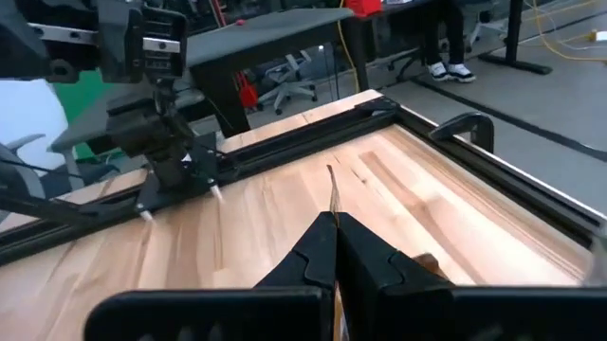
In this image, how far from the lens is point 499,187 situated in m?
0.329

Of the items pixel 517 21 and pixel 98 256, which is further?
pixel 517 21

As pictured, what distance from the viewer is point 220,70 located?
0.734 m

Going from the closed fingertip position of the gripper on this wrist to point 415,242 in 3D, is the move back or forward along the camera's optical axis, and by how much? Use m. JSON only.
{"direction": "forward", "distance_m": 0.190}

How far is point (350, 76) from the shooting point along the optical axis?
10.790ft

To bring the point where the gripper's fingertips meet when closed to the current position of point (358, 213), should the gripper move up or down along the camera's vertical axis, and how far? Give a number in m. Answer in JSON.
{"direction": "down", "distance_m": 0.031}

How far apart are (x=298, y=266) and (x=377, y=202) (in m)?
0.310

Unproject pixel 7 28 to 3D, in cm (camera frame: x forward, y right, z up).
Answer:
(16.1, -15.9, 7.5)

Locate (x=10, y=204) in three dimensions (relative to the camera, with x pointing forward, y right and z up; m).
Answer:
(0.402, -0.393, -0.044)

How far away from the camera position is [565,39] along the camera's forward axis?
2.771 meters

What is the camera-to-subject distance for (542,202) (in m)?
0.281

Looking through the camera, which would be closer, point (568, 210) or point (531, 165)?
point (568, 210)

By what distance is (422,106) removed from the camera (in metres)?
2.397

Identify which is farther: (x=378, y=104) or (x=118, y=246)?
(x=378, y=104)

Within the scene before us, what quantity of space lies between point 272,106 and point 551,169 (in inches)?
93.10

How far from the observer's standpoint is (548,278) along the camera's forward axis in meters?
0.238

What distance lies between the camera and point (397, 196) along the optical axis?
1.193 feet

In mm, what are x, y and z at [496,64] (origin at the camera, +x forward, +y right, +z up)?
(2735, 1676, 948)

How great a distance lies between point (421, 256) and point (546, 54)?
130.39 inches

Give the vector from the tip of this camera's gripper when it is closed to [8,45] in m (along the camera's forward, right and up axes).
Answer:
(0.056, -0.173, 0.086)

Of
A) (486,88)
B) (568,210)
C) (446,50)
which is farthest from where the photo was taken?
(446,50)

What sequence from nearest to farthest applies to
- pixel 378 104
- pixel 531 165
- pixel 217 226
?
pixel 217 226 < pixel 378 104 < pixel 531 165

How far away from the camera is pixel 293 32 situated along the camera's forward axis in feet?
2.430

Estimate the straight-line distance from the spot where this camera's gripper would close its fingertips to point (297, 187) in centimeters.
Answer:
32.4

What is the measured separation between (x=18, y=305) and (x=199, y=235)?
21.9 cm

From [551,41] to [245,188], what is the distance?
3524 millimetres

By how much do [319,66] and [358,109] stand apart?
293.7cm
